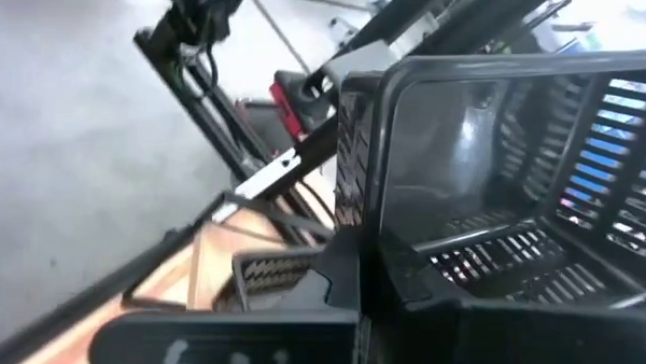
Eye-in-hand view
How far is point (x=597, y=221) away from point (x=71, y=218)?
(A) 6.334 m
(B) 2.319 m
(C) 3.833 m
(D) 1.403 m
(D) 1.403 m
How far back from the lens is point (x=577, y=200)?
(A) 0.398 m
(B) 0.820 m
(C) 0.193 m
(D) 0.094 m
(C) 0.193 m
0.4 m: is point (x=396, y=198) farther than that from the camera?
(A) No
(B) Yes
(A) No
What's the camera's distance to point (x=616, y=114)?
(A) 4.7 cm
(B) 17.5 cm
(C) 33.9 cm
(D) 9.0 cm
(B) 17.5 cm
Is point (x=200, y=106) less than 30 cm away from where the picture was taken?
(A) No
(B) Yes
(A) No
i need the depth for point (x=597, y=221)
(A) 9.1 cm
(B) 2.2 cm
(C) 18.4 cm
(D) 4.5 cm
(C) 18.4 cm
